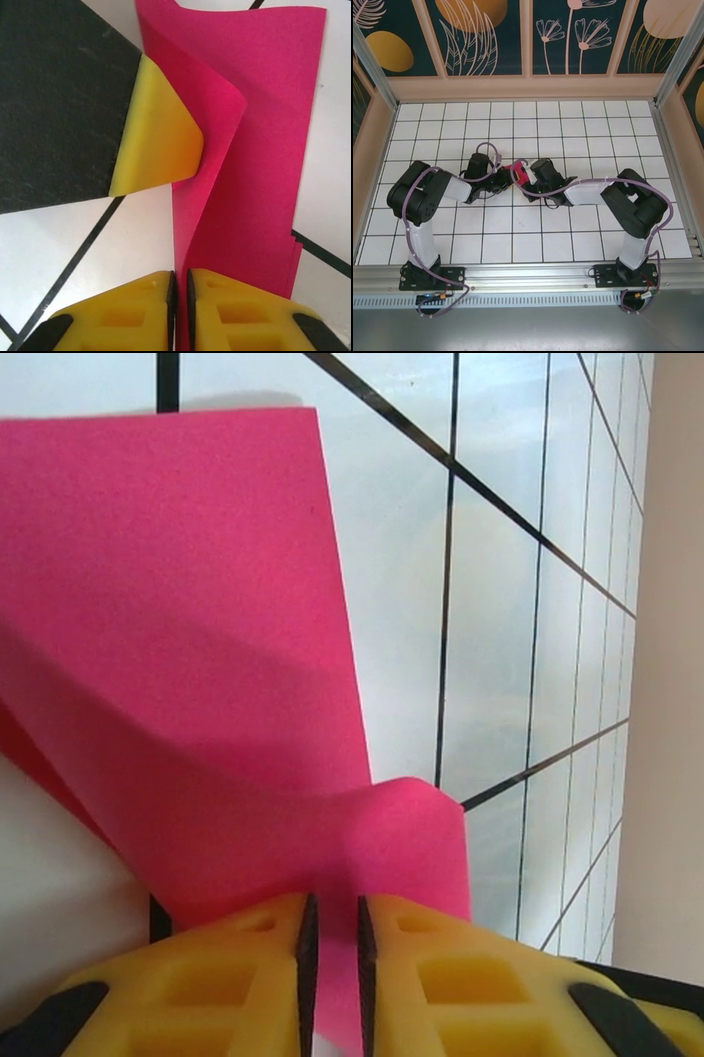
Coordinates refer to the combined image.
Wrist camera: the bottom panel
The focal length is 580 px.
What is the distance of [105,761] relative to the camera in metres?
0.069

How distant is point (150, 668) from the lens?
74mm

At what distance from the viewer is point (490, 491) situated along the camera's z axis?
0.620 feet

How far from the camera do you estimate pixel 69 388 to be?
0.064 metres

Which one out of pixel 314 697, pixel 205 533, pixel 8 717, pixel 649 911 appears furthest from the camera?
pixel 649 911

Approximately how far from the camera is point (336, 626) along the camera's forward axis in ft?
0.356

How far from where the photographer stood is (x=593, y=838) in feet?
1.430

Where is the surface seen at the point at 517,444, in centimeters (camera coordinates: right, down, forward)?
(5.9, -9.4, 21.1)

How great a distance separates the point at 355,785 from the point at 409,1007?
0.060 meters

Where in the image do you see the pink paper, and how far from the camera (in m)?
(155, 647), 0.074 m

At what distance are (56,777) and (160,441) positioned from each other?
1.73 inches

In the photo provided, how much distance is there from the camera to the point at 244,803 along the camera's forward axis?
3.39 inches

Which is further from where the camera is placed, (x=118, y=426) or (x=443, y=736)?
(x=443, y=736)

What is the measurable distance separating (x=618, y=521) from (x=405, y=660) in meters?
0.371

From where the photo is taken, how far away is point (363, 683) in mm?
126

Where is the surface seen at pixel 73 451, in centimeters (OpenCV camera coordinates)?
(-3.1, -2.9, 6.3)

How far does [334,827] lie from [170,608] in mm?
45

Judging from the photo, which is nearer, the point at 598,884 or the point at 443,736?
the point at 443,736
